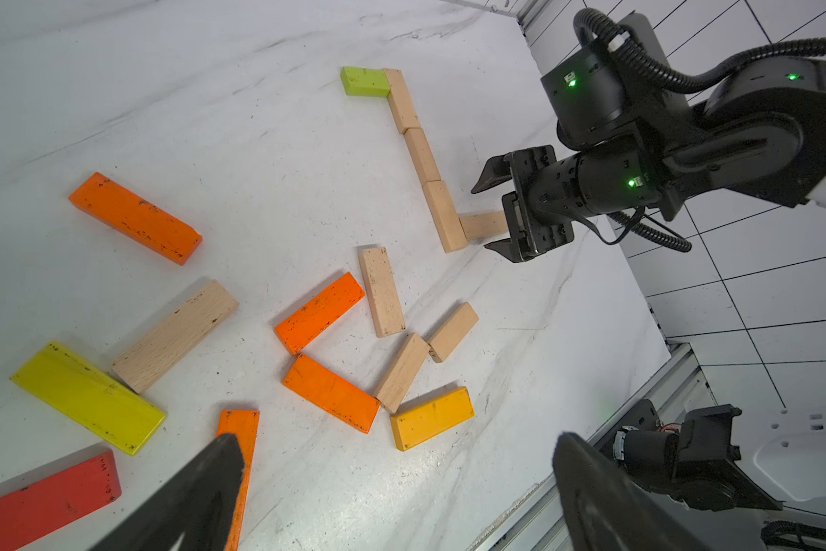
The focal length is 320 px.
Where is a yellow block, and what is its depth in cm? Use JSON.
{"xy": [433, 417], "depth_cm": 32.4}
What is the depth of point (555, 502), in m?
0.376
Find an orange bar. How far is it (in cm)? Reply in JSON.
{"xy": [299, 330], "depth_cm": 29.3}
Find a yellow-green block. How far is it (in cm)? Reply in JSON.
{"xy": [56, 376], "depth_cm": 21.6}
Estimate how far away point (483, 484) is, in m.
0.344
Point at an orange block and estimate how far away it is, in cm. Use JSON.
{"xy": [101, 198], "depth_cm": 25.6}
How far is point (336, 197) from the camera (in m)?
0.366
